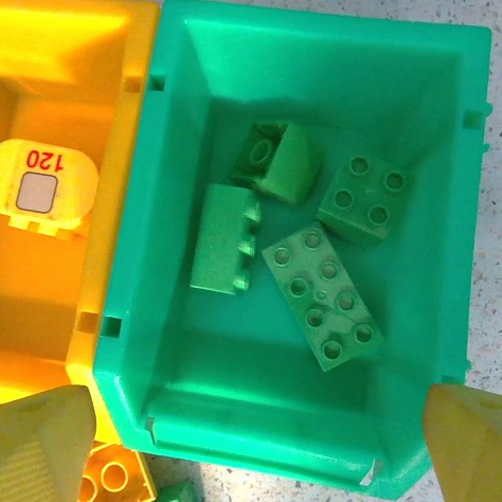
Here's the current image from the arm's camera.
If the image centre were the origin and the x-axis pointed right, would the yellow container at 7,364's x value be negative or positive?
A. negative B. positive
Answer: A. negative
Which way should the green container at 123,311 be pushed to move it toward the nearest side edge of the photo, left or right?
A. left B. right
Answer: A. left
